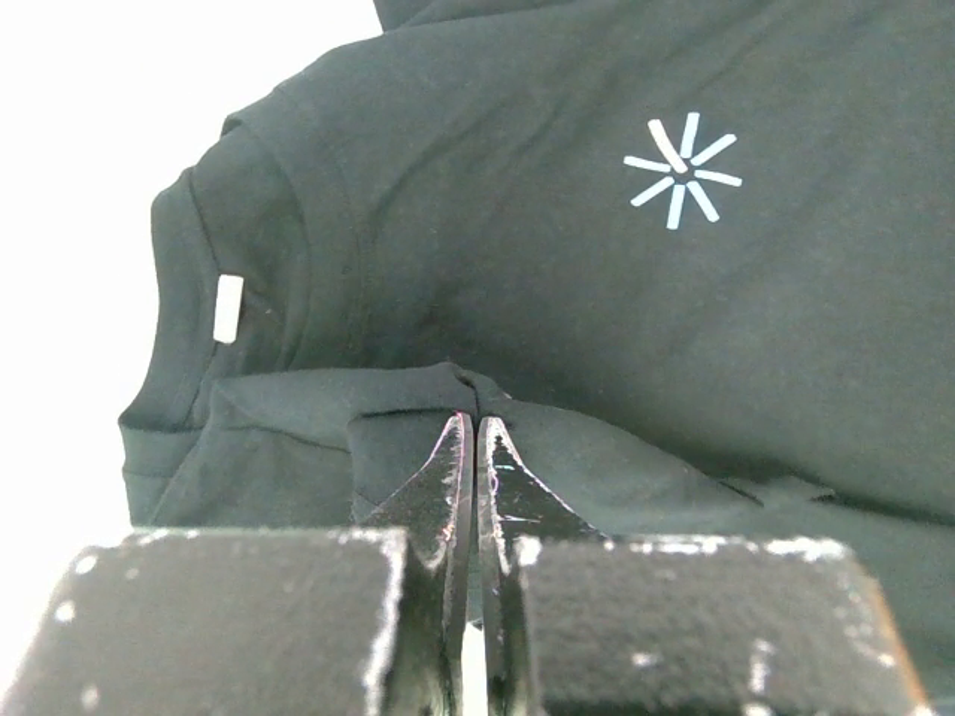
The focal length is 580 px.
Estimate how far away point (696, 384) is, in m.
0.27
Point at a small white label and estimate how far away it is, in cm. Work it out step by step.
Pixel: (227, 309)
Endpoints: (222, 343), (231, 277)
Size in pixels = √((231 - 222)² + (343 - 277)²) = 67 px
True size ≈ 3.2 cm
Depth = focal length × true size / size in pixels = 580 × 3.2 / 67 = 27.7 cm
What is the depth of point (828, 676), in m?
0.03
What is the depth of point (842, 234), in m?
0.26
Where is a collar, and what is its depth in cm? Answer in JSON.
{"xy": [167, 336], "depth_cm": 27.4}
